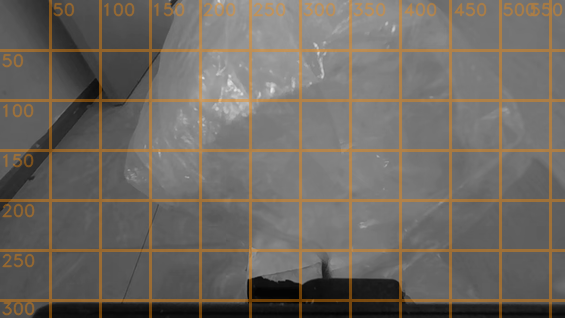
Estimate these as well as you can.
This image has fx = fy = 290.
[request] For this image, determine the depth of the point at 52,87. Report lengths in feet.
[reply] 4.1
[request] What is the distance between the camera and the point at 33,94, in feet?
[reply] 3.8
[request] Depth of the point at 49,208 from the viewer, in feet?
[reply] 3.2
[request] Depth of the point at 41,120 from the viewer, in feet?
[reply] 3.9
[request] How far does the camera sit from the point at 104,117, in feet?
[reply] 4.5
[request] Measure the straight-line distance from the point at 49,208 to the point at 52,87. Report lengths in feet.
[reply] 2.0
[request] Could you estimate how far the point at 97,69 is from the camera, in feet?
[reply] 4.2
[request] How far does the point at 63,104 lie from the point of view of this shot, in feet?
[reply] 4.3
